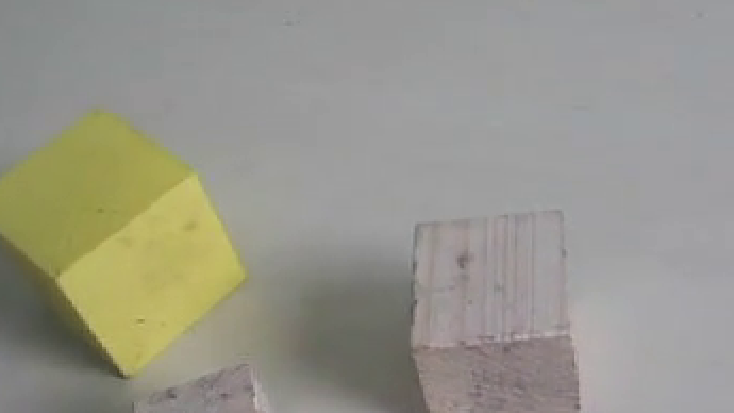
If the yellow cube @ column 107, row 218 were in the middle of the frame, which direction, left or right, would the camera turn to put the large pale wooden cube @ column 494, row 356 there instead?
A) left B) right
B)
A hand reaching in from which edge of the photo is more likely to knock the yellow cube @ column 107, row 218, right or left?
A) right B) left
B)
